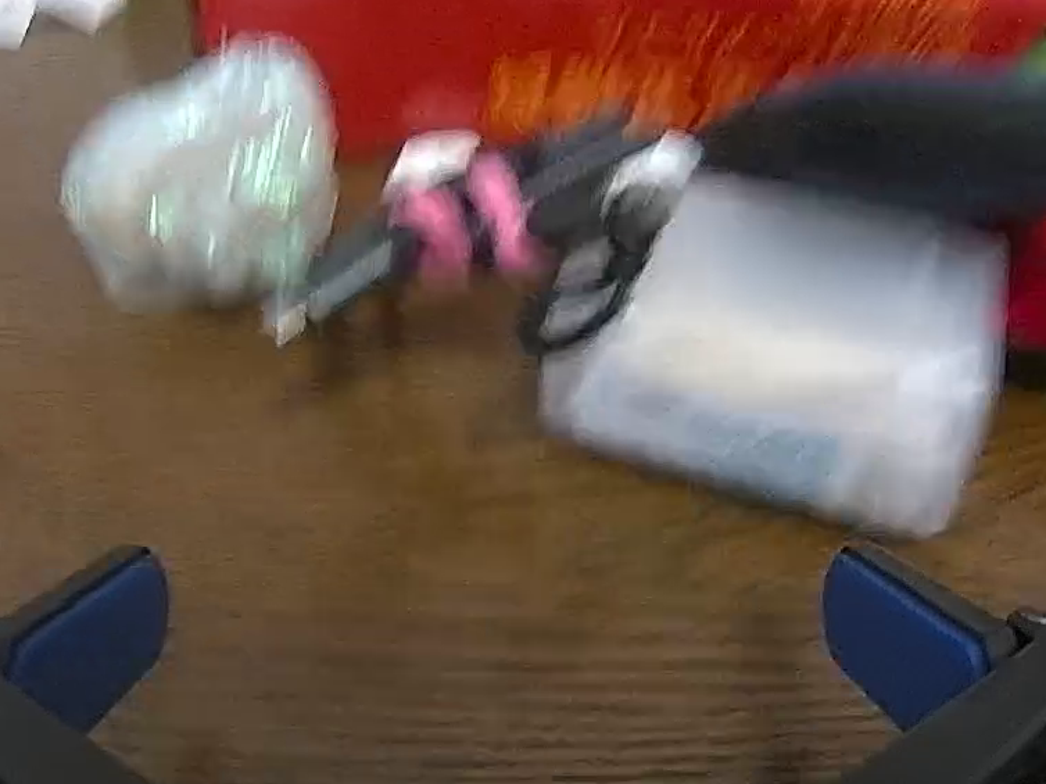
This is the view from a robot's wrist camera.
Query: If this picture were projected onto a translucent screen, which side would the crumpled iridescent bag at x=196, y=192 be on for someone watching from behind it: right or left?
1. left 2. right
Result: 2
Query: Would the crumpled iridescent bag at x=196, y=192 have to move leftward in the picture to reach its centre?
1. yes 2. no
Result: 2
